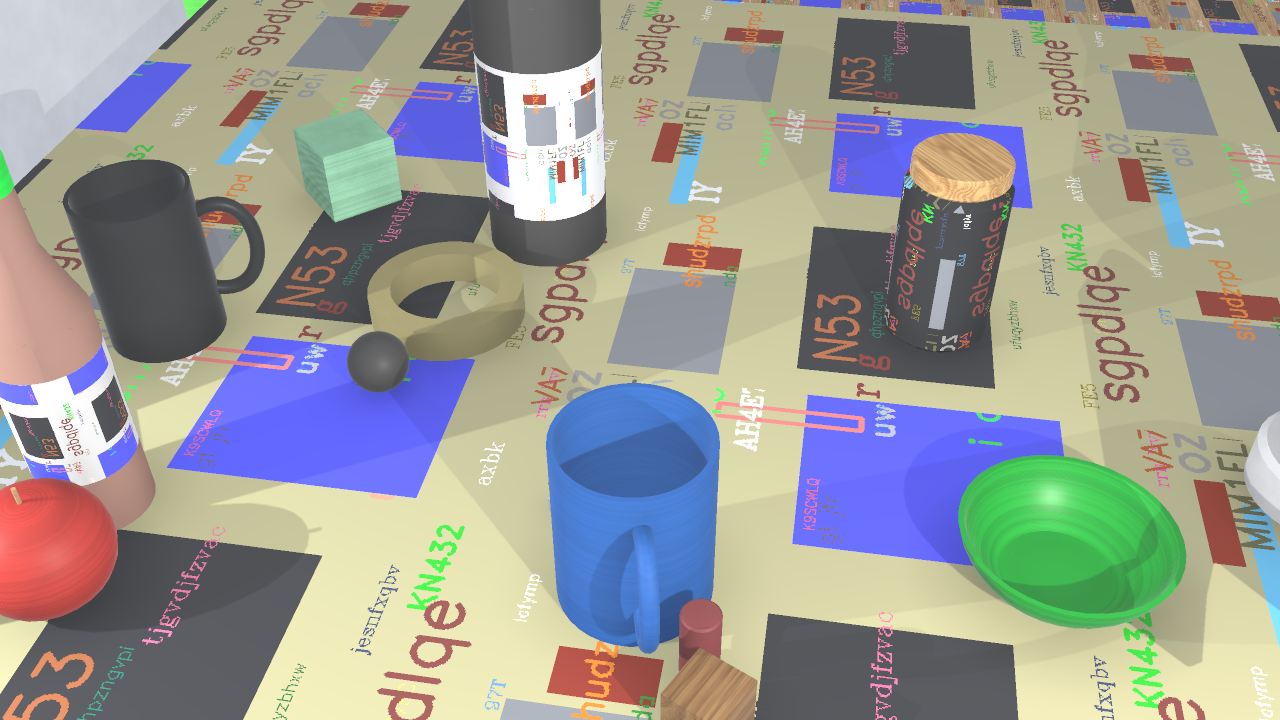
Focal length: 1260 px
Farther one, the mug seen at (x=621, y=532) or the cube seen at (x=348, y=164)?
Answer:
The cube
Farther one, pixel (x=1067, y=603) or pixel (x=271, y=137)?
Answer:
Pixel (x=271, y=137)
Farther one, pixel (x=385, y=111) or the cylinder seen at (x=699, y=629)?
Answer:
Pixel (x=385, y=111)
Farther one, pixel (x=1115, y=440) or pixel (x=1165, y=579)?
Answer:
Pixel (x=1115, y=440)
Tell me the distance between the camera and pixel (x=712, y=568). Report lengths in meters.
Answer:
0.671 m
Find the distance between pixel (x=112, y=399) and the camera. Report lengths in meters.
Answer:
0.692 m
Length of the straight line joining the cube seen at (x=348, y=164) and pixel (x=385, y=111)? Report lengths in meters.
Answer:
0.176 m
